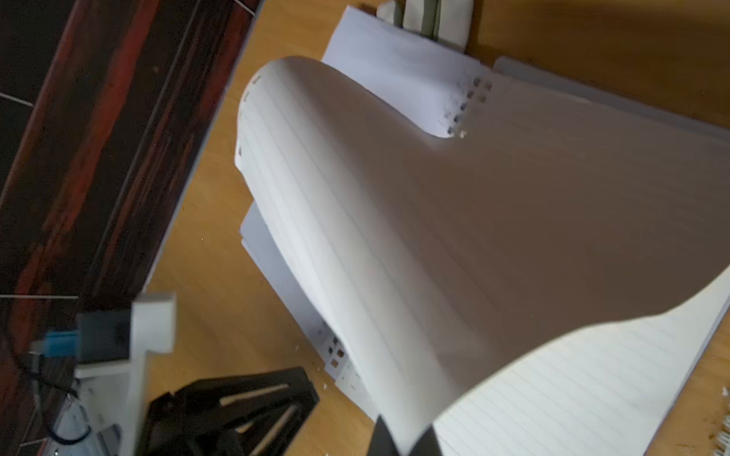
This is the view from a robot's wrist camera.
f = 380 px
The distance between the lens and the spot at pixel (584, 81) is 0.250 meters.
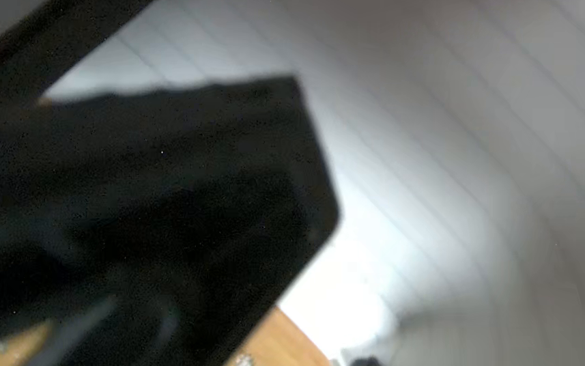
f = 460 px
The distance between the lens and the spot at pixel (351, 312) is 0.115 meters.
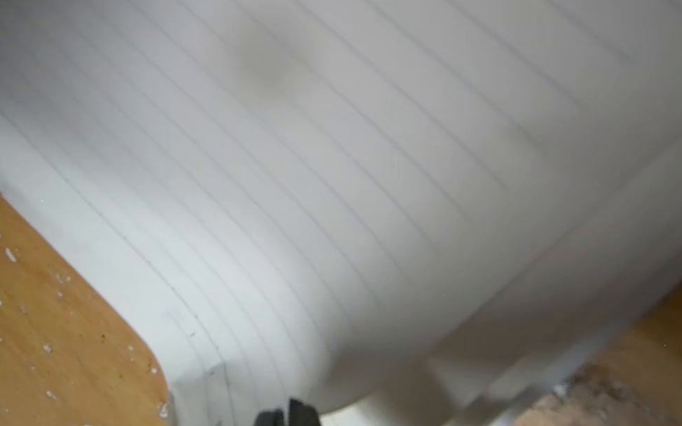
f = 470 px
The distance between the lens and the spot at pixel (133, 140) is 0.119 meters.
